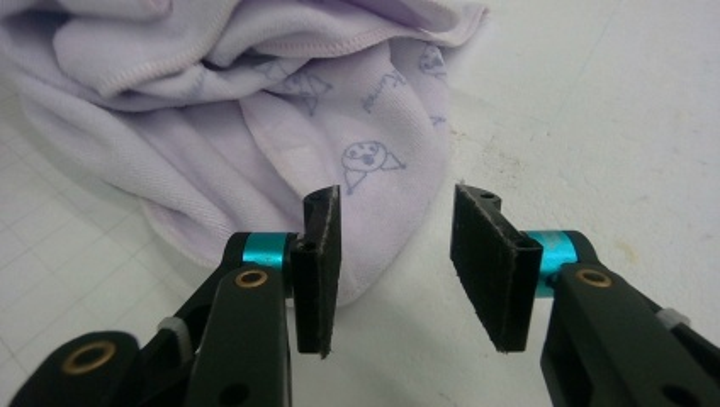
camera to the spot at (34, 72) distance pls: 15.1 cm.
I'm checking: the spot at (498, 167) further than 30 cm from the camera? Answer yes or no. No.
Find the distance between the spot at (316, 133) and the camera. 16.8 cm.
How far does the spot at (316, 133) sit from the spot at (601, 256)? 13.1 cm.
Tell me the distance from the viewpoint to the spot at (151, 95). 15.2 cm.
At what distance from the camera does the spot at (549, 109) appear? 20.4 cm.
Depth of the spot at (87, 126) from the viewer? 15.2 cm.
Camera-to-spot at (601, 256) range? 14.9 cm.
